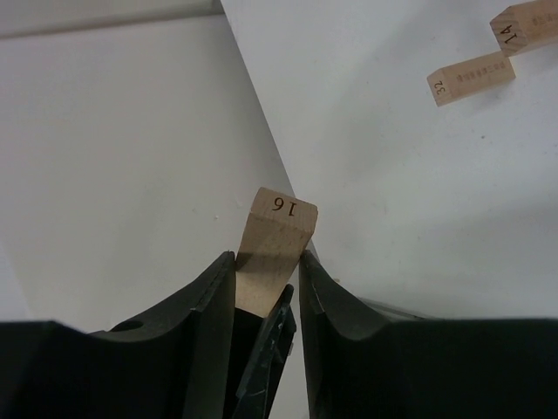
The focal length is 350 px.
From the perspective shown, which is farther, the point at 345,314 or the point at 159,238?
the point at 159,238

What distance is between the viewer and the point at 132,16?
713 mm

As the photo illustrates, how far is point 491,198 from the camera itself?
33.0 centimetres

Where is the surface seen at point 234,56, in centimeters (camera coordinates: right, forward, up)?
(-10.9, 81.9, 37.1)

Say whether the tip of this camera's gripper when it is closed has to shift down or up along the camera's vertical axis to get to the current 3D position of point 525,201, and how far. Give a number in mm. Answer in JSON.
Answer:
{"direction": "up", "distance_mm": 29}

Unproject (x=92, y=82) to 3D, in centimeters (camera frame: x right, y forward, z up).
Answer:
(-38.3, 69.5, 26.3)

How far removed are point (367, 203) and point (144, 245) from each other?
45.2cm

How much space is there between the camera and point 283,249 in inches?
5.35

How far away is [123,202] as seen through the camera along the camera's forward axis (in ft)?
2.268

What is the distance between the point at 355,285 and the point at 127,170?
50.8cm

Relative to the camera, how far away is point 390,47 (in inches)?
14.72

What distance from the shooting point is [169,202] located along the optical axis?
2.379 ft

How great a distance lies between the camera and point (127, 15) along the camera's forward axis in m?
0.706

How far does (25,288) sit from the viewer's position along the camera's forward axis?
0.615 m

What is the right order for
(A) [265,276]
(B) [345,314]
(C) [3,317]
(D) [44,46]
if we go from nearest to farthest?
(B) [345,314] < (A) [265,276] < (C) [3,317] < (D) [44,46]

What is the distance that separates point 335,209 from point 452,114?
0.300 metres

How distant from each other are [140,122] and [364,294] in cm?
56.8

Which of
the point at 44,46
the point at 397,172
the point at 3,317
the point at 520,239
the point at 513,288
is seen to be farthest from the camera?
the point at 44,46

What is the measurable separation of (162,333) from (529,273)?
14.44 inches

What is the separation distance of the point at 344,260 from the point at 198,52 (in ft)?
1.864

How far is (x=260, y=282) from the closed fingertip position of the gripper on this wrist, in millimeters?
17

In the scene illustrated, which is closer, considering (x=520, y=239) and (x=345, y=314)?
(x=345, y=314)

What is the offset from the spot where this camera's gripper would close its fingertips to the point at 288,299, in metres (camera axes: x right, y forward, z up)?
(0.009, 0.024, -0.025)

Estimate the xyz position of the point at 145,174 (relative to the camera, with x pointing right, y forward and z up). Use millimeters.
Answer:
(-281, 713, 78)

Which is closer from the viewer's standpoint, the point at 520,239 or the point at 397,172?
the point at 520,239

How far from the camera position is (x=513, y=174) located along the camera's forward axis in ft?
0.989

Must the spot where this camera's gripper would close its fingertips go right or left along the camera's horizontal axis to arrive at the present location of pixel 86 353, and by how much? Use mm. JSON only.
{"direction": "left", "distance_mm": 16}
